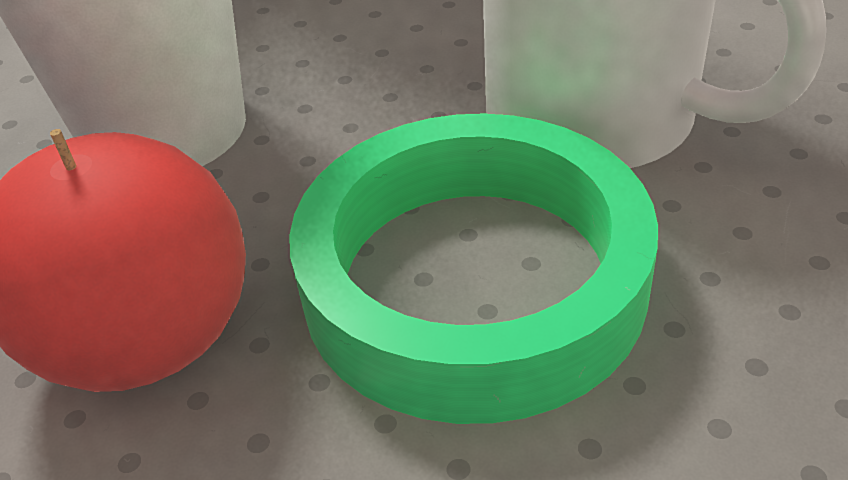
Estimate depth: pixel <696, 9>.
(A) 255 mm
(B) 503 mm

(A) 255 mm

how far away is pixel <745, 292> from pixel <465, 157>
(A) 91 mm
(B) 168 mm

(A) 91 mm

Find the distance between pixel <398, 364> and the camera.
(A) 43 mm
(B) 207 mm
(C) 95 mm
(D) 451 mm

(B) 207 mm

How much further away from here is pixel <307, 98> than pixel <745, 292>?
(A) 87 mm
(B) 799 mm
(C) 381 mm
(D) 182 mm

(A) 87 mm

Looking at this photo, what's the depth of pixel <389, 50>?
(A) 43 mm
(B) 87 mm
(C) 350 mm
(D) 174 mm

(C) 350 mm

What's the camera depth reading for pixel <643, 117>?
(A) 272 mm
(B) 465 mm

(A) 272 mm

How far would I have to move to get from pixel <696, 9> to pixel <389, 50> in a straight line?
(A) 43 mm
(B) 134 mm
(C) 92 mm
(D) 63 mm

(B) 134 mm

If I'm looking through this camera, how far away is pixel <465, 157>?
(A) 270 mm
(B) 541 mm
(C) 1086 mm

(A) 270 mm

